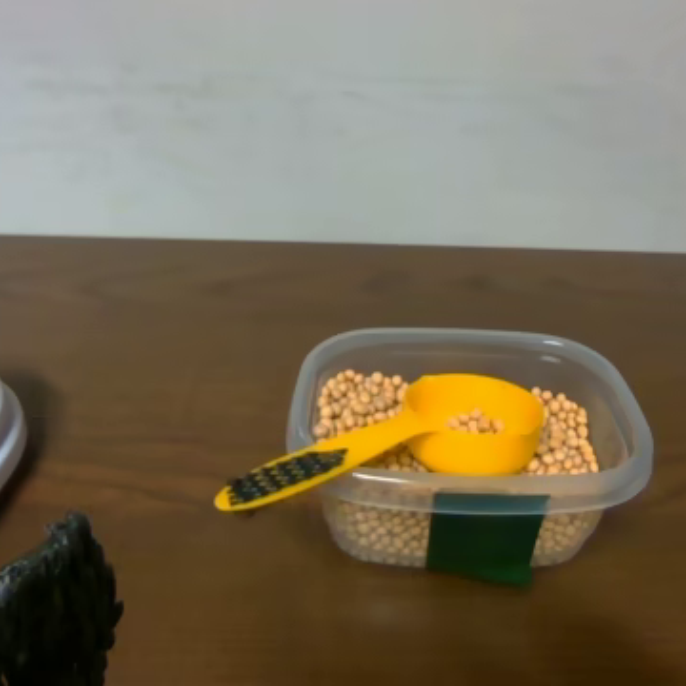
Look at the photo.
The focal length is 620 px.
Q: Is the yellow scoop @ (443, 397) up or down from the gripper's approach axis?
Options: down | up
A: down
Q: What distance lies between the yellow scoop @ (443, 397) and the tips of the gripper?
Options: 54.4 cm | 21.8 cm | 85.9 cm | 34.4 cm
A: 21.8 cm
